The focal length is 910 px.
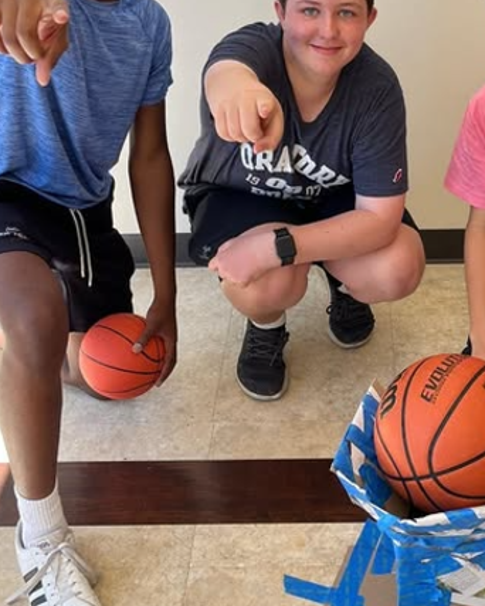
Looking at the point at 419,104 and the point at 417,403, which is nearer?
the point at 417,403

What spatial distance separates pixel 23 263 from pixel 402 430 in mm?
746

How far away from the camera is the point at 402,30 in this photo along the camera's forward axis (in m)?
2.28

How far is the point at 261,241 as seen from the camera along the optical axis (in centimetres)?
188

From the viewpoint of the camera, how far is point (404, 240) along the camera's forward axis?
77.7 inches

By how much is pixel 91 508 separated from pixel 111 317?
394 millimetres

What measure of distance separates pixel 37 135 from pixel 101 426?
67 centimetres

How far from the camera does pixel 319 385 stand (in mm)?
2141

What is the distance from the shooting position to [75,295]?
1977 mm

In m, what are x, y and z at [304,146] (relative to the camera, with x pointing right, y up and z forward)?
(0.13, 0.32, 1.86)

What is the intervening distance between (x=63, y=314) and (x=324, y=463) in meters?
0.64

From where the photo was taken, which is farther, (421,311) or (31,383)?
(421,311)

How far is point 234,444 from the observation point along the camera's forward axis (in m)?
1.99

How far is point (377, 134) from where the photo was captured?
1.81 meters

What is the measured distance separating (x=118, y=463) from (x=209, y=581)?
1.27 feet

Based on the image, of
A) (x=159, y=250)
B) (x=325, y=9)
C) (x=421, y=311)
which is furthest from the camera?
(x=421, y=311)

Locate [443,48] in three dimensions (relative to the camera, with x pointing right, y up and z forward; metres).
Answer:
(0.52, 0.66, 2.30)

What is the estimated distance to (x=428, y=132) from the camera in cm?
243

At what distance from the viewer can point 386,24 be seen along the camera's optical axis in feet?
7.46

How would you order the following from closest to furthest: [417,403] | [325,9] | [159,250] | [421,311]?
[417,403], [325,9], [159,250], [421,311]

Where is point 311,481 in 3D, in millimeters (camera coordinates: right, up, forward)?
(141, -357, 1878)

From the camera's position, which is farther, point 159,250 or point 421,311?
point 421,311

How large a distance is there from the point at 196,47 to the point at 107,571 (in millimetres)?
1315
